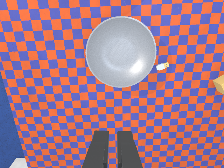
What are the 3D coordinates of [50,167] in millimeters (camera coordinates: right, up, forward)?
(-201, -269, 506)

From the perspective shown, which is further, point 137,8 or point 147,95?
point 147,95

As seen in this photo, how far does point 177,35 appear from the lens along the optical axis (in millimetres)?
373

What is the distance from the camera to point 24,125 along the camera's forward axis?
452mm

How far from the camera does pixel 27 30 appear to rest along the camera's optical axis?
365mm

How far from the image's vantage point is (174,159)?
502mm

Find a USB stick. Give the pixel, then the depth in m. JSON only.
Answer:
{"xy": [162, 66], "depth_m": 0.390}

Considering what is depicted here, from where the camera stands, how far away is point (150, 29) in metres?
0.367

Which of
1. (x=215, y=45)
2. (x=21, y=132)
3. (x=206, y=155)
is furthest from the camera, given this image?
(x=206, y=155)

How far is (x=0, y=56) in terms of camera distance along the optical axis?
385 millimetres

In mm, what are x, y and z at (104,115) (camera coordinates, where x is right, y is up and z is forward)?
(-21, -91, 444)

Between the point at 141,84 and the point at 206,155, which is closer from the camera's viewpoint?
the point at 141,84

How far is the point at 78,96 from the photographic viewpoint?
0.424 m

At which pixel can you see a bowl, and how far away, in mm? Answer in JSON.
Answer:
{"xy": [120, 52], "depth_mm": 380}

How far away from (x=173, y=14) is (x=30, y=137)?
1.683 feet

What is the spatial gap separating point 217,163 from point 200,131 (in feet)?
0.489

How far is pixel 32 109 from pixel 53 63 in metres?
0.147

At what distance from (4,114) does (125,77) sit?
1414 mm

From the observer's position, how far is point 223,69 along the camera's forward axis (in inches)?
15.86
